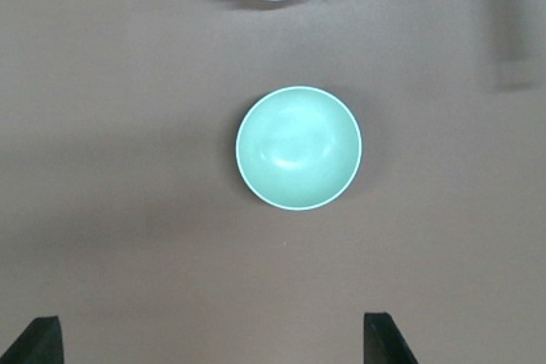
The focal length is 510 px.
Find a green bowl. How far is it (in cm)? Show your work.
Position in the image: (298, 145)
Edge pixels: (236, 149), (360, 149)
Size in the image = 360 - 236 = 124 px
Physical size: about 13.7 cm
Depth = focal length * physical size / size in the image = 510 * 13.7 / 124 = 56.3 cm
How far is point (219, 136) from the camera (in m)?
0.60
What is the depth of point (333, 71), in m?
0.59
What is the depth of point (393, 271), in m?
0.62
